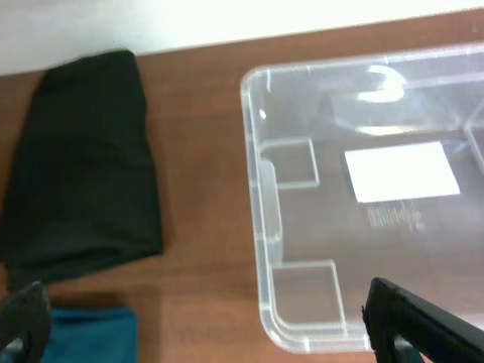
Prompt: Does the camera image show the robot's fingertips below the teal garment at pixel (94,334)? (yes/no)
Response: No.

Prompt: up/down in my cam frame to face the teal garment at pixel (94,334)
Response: Down.

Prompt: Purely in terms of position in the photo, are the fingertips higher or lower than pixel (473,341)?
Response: Higher.

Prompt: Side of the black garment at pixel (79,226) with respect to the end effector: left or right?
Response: Left.

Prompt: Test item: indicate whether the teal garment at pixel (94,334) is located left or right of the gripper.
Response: Left.

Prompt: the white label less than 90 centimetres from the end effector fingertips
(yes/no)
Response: Yes.

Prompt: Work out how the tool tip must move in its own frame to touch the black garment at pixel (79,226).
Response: Left 16.4 centimetres; down 15.6 centimetres; forward 26.9 centimetres.

